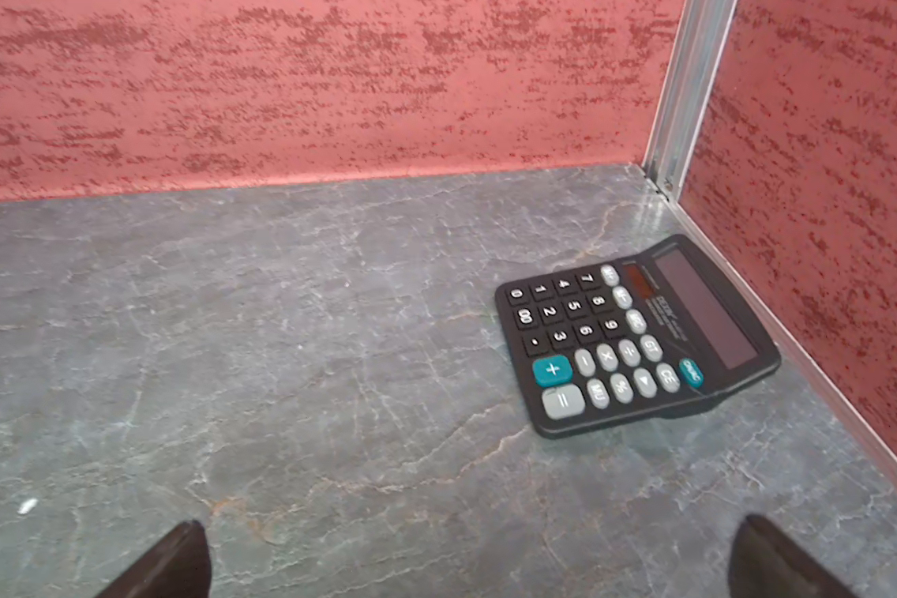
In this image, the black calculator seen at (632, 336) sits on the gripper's right.
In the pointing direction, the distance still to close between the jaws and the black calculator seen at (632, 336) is 8 inches.
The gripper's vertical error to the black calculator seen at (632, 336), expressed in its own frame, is 4 inches down.
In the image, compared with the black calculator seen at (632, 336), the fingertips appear lower.
